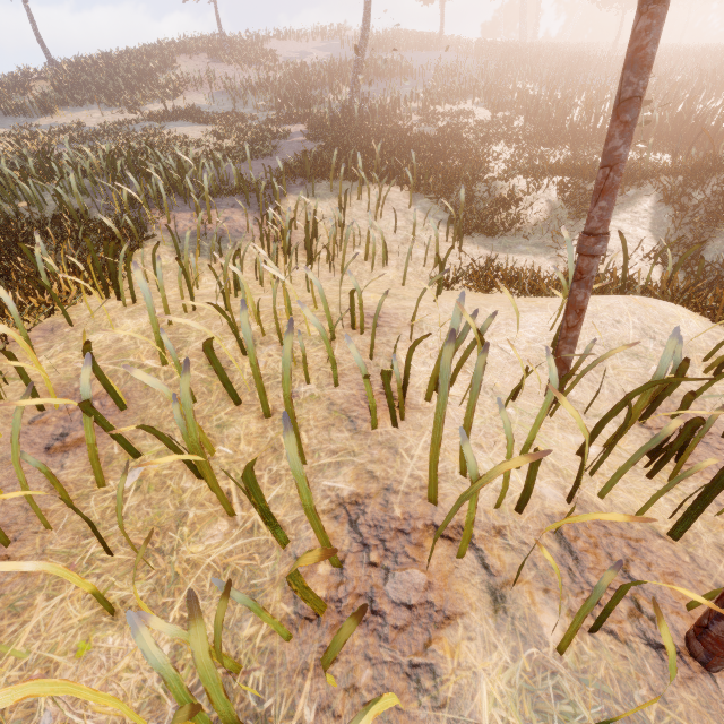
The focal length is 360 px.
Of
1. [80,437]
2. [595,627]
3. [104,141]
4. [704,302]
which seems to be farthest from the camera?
[104,141]

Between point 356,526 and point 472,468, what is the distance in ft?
2.83

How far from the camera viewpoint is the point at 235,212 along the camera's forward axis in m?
9.05

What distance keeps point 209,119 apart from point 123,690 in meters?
24.7

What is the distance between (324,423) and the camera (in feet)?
9.98

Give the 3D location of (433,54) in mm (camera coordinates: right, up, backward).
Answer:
(7410, 31684, -37344)

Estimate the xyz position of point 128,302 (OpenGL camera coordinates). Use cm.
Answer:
(-352, 90, -546)

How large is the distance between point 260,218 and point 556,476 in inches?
343

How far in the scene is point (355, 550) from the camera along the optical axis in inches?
81.1

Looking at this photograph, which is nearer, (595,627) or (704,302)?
(595,627)

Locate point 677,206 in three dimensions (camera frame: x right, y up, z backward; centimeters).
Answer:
(711, 351, -817)

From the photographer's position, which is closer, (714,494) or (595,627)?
(595,627)

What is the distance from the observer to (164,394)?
2.60m

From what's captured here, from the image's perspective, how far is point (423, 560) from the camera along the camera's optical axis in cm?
198

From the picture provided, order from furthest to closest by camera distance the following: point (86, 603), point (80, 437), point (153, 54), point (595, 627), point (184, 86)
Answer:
point (153, 54)
point (184, 86)
point (80, 437)
point (86, 603)
point (595, 627)

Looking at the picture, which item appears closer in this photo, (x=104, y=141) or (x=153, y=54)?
(x=104, y=141)

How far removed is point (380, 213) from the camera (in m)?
9.37

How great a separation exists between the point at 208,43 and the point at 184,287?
144 ft

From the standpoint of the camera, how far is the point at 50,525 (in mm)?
2494

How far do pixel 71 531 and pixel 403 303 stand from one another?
3912 millimetres

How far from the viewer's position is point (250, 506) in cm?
251

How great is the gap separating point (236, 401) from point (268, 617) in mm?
2007

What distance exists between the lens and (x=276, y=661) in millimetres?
1745
